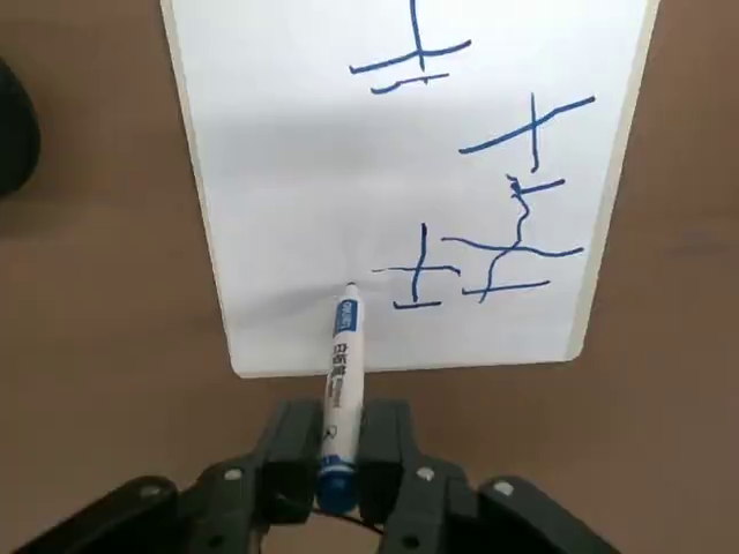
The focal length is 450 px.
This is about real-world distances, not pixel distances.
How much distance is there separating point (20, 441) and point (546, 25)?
1.309 feet

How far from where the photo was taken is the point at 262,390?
288mm

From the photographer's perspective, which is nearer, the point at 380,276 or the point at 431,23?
the point at 431,23

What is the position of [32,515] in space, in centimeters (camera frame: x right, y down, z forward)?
(-25.2, 17.3, 32.9)

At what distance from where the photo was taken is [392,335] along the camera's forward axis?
272 millimetres

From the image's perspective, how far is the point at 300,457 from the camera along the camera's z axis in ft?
0.350

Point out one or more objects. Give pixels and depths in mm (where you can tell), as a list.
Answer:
- blue pen [343,358]
- paper [345,139]: 220 mm

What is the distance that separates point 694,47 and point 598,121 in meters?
0.051

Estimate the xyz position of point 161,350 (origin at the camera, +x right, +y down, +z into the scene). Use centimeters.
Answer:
(-12.9, 4.2, 27.1)

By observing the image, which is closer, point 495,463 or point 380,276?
point 380,276

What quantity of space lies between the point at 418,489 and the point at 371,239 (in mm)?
164

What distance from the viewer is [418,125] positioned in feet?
0.717

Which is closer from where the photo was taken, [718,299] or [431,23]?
[431,23]

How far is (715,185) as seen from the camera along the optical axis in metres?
0.241

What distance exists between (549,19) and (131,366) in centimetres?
29.6

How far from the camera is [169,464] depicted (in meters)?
0.313

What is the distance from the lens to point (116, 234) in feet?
0.778

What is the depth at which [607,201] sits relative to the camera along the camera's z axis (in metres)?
0.241
